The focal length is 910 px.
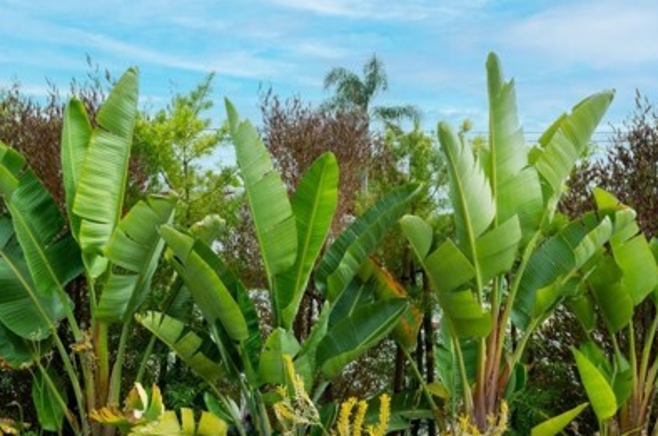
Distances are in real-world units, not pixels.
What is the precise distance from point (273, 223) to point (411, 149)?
321cm

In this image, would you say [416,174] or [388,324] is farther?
[416,174]

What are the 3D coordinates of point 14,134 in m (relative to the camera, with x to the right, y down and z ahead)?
(-2.10, -0.56, 5.96)

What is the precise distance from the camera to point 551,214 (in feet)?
19.0

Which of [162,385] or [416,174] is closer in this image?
[162,385]

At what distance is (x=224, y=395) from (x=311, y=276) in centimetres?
96

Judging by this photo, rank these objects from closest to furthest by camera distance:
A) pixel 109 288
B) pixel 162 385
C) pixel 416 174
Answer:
pixel 109 288 → pixel 162 385 → pixel 416 174

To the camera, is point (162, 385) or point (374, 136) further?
point (374, 136)

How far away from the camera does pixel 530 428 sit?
232 inches

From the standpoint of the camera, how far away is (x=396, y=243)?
20.4 feet

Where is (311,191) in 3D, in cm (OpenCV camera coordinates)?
(-10, -16, 532)

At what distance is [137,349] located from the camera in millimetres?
5998

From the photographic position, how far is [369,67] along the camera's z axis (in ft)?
112

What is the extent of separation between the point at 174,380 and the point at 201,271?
1.47 meters

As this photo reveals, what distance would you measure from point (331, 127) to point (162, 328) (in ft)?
7.38

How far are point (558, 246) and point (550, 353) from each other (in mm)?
1101

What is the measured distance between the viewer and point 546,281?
5.58 metres

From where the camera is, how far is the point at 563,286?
5.42m

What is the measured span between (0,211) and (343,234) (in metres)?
2.33

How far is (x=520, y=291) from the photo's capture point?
5.65 m

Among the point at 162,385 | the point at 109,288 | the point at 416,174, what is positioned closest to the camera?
the point at 109,288

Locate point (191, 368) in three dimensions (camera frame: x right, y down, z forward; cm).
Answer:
(-88, 96, 576)

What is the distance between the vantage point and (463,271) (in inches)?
196
